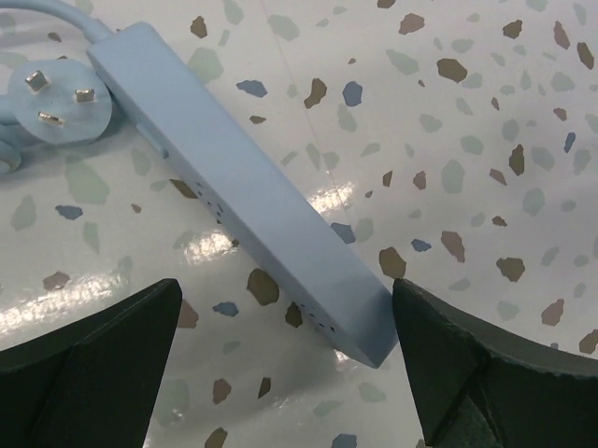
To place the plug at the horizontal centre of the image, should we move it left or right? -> Right.
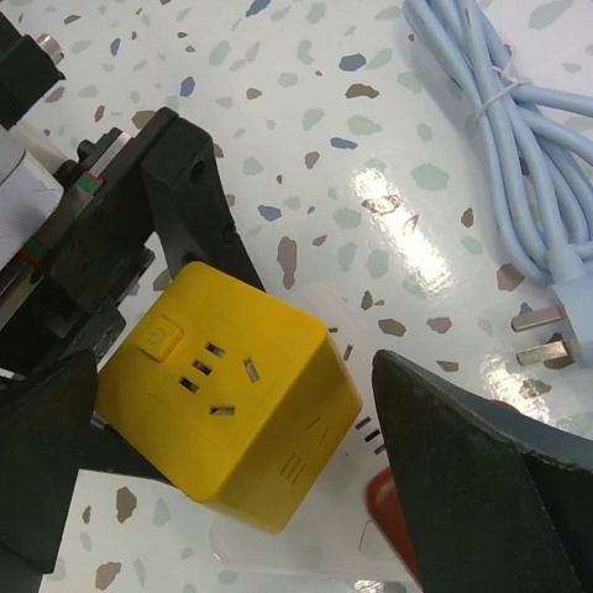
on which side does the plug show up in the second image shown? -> Right.
